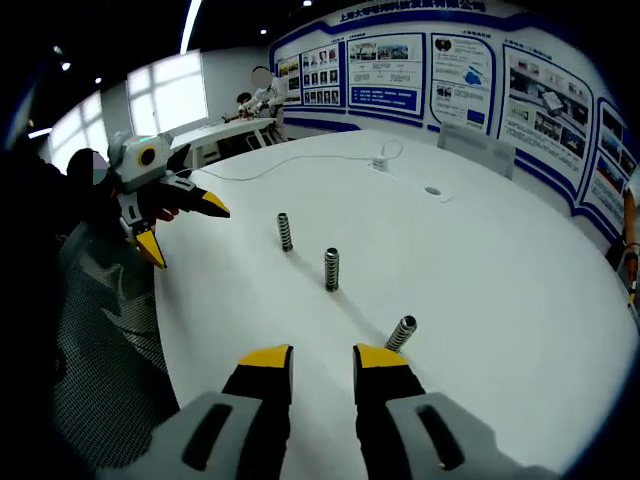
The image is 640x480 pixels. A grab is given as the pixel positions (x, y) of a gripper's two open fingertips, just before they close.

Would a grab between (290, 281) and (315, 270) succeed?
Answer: No

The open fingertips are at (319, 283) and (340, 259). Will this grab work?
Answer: Yes

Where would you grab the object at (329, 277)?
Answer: [[312, 280], [350, 264]]

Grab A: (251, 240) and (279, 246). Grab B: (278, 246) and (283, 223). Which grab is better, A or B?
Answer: B

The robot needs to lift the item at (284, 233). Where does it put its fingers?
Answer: [[274, 235], [295, 231]]

